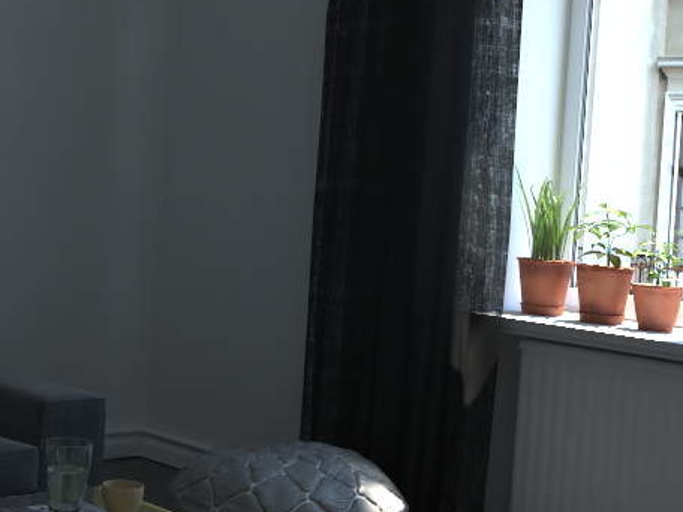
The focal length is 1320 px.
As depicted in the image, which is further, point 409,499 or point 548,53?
point 548,53

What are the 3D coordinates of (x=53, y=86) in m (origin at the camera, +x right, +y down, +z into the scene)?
(-1.08, -0.64, 4.86)

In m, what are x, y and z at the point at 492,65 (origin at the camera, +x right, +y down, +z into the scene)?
(0.45, -0.58, 3.97)

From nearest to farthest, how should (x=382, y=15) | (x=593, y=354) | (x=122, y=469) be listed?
(x=593, y=354) < (x=382, y=15) < (x=122, y=469)

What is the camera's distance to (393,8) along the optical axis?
426 centimetres

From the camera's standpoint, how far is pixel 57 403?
11.9ft

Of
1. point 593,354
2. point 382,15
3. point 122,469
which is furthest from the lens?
point 122,469

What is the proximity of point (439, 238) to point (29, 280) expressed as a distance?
165 centimetres

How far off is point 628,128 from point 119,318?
6.89 ft

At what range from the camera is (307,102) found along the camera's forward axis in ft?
15.5

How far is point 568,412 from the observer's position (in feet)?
13.1

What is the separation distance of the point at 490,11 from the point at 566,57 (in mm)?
635

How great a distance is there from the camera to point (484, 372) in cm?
400

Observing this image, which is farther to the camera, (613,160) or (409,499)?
(613,160)

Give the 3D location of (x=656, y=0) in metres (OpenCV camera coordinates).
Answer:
(1.03, -0.84, 4.32)

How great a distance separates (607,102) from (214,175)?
1527 millimetres

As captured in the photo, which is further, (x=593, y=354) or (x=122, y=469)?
(x=122, y=469)

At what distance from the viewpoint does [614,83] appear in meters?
4.43

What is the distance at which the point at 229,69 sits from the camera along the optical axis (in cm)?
502

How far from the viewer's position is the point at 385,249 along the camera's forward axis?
425 cm

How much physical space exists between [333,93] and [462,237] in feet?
2.40

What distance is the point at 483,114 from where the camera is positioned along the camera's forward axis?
4020 millimetres

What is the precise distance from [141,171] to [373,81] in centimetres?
129
